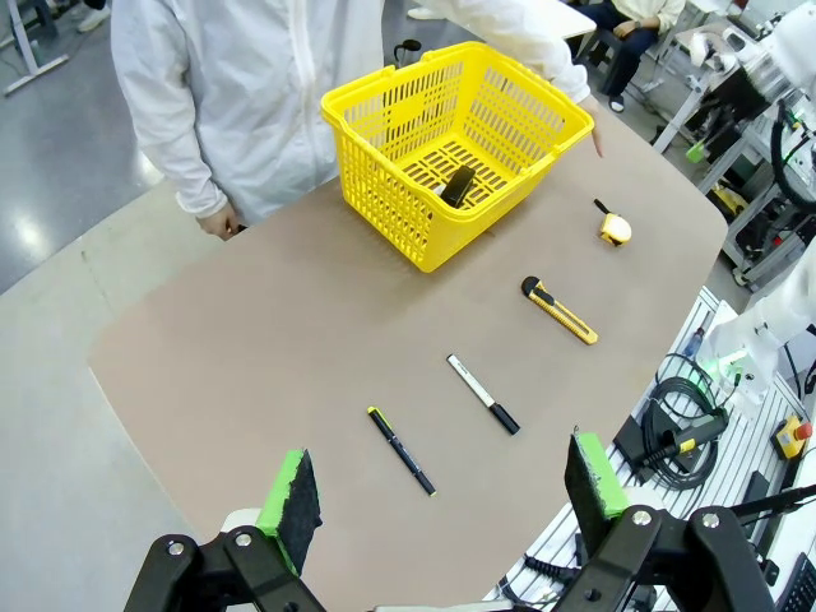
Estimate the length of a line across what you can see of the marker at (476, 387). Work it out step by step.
Actual size ~ 13.5 cm
Edges: (449, 356), (516, 431)
Size in pixels = sqrt((516 - 449)**2 + (431 - 356)**2) = 101 px
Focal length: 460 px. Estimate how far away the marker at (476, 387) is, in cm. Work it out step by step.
Depth = focal length * actual size / size in pixels = 460 * 13.5 / 101 = 61.5 cm
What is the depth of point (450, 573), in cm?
49.3
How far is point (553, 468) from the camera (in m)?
0.58
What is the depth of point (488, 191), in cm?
77.0
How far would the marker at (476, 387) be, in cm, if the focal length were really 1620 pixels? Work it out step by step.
Depth = focal length * actual size / size in pixels = 1620 * 13.5 / 101 = 216.5 cm
